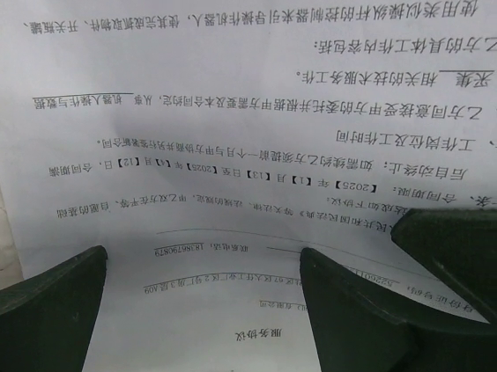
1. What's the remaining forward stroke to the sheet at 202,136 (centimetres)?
2.7
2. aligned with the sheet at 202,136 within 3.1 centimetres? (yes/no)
no
